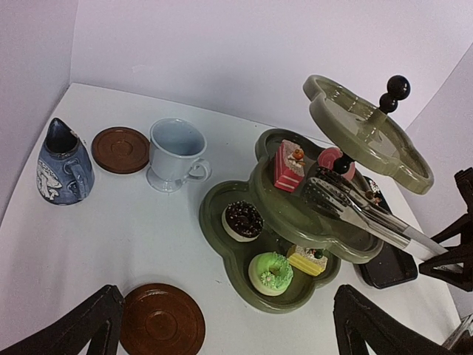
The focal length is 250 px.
Q1. Would someone who claims the yellow square cake at x=308, y=259 lies right of the image centre be mistaken?
A1. no

Q2. If the robot turns its camera a little to the left, does the yellow square cake at x=308, y=259 move toward the middle of the view?
A2. no

